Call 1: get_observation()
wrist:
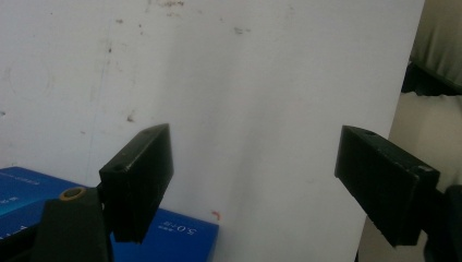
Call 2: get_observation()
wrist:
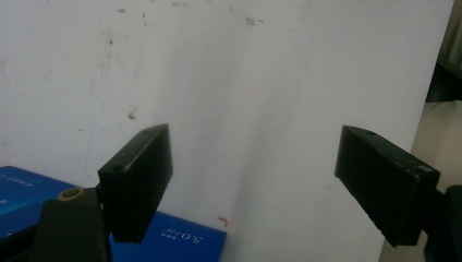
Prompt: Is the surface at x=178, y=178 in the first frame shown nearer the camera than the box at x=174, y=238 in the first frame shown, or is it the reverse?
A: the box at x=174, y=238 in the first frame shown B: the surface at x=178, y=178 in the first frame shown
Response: A

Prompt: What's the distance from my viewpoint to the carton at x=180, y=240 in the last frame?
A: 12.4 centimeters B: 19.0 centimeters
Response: B

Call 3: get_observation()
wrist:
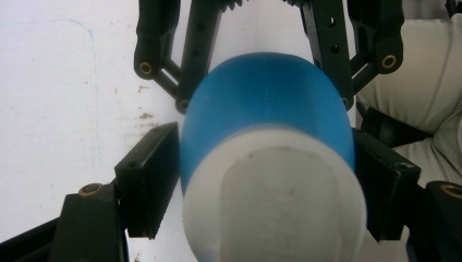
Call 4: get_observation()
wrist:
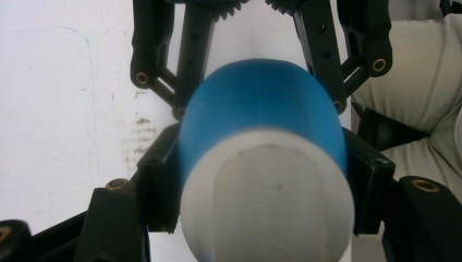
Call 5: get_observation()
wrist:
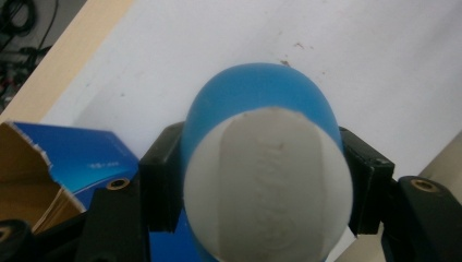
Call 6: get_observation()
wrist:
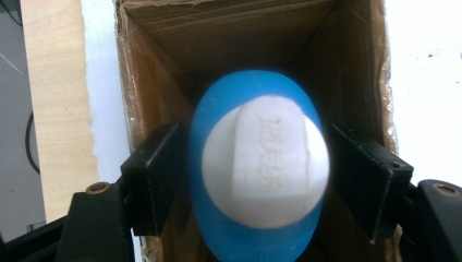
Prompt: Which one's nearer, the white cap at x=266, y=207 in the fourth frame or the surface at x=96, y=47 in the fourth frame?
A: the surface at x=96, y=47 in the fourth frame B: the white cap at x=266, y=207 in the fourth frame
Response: B

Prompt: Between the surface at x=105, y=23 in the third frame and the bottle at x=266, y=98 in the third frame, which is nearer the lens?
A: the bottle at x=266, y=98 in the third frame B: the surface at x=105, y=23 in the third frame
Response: A

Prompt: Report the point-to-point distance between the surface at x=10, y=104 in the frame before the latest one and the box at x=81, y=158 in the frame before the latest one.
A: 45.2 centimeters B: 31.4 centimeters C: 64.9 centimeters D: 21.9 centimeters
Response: B

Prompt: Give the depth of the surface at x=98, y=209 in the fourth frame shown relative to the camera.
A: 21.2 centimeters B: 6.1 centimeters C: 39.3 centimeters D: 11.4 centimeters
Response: B

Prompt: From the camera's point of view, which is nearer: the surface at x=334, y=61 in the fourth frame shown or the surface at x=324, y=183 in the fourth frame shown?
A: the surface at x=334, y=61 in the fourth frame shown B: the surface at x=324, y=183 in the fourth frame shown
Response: B

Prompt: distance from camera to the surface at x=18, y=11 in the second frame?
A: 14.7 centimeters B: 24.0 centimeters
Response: B

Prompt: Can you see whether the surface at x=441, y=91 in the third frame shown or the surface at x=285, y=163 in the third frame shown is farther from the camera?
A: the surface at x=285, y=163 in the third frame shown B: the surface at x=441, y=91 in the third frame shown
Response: B

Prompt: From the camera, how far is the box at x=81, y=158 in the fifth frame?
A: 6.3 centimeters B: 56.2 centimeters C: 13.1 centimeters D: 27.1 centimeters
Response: D

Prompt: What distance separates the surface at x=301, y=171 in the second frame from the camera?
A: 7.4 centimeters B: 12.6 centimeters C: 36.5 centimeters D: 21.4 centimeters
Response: D

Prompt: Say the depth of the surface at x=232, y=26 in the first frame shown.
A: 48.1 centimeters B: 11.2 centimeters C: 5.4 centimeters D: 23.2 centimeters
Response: D

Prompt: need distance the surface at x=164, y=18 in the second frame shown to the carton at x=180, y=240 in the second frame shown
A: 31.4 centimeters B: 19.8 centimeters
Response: B

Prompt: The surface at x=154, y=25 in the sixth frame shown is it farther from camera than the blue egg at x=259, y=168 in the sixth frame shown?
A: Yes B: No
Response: A

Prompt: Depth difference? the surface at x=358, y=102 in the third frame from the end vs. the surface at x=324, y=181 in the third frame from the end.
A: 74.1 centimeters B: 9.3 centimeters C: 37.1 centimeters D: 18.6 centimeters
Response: C

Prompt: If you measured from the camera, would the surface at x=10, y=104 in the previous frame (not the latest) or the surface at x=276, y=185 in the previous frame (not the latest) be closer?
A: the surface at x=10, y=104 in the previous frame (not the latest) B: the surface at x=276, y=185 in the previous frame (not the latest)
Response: B

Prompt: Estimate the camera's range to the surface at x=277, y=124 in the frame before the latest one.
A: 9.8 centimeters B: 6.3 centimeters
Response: B

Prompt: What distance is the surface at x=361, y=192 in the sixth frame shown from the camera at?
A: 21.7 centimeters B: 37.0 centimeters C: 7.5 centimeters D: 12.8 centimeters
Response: C

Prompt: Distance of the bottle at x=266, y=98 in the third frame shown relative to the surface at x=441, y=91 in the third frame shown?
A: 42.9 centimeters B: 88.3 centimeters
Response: A

